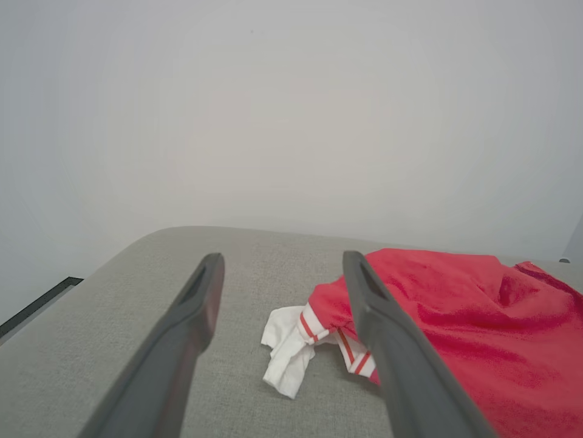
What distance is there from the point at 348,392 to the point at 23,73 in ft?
2.53

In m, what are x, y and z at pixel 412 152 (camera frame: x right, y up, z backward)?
(0.256, 0.142, -0.629)

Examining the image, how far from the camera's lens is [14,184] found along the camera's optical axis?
0.68m

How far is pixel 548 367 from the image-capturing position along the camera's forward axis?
0.779 ft

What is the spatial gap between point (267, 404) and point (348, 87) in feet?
1.77

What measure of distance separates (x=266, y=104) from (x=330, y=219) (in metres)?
0.30

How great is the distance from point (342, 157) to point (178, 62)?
376 millimetres

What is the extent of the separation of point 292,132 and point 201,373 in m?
0.50

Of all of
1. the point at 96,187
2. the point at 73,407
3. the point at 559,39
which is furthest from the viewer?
the point at 96,187

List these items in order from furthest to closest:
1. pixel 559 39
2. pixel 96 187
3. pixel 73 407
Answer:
pixel 96 187 → pixel 559 39 → pixel 73 407

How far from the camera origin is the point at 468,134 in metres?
0.60

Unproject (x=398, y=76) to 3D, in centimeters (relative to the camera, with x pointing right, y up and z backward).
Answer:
(20.2, 26.9, -55.5)

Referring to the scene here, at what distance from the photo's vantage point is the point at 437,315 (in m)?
0.27

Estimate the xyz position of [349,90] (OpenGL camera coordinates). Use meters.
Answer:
(0.113, 0.251, -0.574)

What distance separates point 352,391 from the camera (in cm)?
23.1

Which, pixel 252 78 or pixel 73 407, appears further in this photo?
pixel 252 78

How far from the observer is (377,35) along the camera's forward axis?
51.5 cm

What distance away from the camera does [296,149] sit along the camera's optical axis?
0.64 metres

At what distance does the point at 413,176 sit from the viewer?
65.3cm

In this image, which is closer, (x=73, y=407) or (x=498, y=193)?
(x=73, y=407)

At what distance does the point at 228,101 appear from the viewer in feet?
1.96

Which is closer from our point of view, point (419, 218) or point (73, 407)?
point (73, 407)

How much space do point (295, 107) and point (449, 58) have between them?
11.72 inches
